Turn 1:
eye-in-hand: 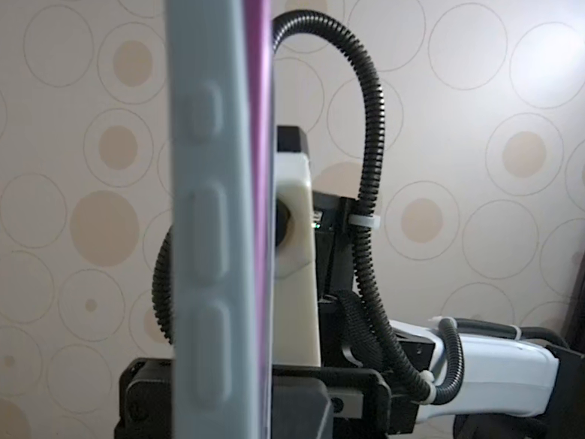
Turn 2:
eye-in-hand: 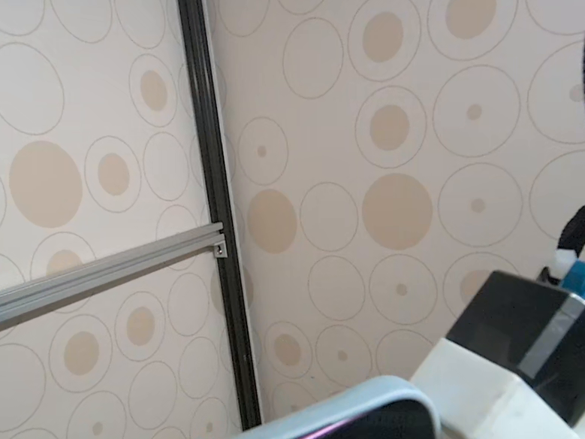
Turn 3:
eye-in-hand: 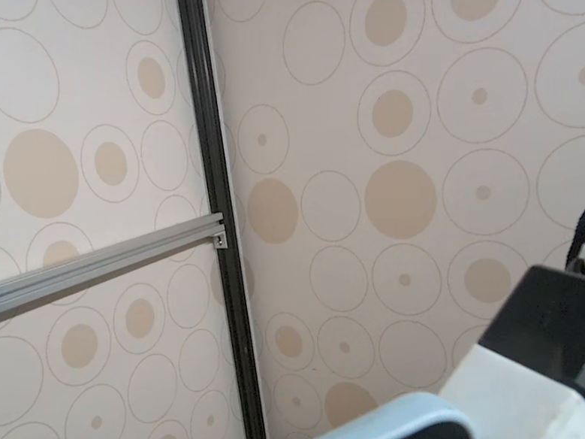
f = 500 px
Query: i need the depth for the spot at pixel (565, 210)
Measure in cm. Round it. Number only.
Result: 65
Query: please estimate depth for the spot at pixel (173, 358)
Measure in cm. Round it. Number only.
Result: 81
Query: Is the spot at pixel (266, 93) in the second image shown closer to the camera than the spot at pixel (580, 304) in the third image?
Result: no
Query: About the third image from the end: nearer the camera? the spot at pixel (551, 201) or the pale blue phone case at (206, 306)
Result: pale blue phone case at (206, 306)
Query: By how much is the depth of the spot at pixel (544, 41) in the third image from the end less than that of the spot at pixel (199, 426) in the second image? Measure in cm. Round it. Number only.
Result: 12
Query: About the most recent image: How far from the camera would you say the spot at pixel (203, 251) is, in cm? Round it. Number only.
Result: 89
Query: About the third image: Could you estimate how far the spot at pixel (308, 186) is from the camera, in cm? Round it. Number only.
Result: 83
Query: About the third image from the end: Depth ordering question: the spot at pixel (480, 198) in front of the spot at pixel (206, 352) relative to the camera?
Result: no
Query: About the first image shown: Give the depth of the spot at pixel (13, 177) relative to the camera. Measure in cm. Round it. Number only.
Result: 73
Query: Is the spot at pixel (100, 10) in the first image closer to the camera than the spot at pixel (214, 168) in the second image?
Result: yes
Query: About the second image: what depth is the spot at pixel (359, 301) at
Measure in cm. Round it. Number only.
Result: 82
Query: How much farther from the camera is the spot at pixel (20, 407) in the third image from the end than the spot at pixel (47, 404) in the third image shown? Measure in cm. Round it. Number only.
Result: 11
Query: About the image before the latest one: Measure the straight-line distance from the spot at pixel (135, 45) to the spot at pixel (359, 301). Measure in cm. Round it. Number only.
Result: 52
